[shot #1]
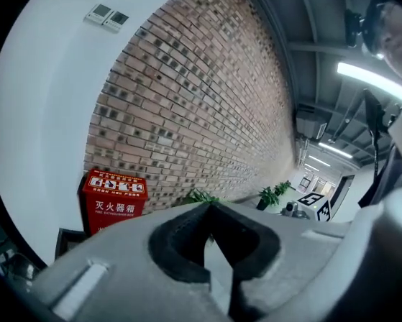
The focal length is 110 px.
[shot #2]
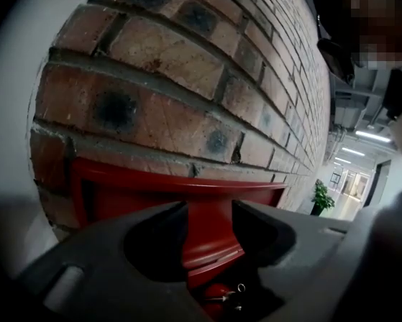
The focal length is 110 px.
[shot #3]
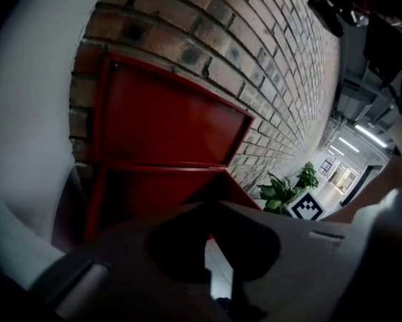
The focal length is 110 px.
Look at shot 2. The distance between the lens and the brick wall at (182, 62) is 8 centimetres.
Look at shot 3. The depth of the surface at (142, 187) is 26 centimetres.
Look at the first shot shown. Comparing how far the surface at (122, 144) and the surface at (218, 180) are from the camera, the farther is the surface at (218, 180).
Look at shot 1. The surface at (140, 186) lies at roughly 67 centimetres from the camera.
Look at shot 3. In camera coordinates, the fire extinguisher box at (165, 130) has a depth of 22 centimetres.
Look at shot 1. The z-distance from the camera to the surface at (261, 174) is 251 centimetres.
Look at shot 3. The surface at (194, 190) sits 37 centimetres from the camera.
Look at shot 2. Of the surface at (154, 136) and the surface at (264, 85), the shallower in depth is the surface at (154, 136).
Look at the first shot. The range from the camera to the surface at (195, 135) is 89 centimetres.
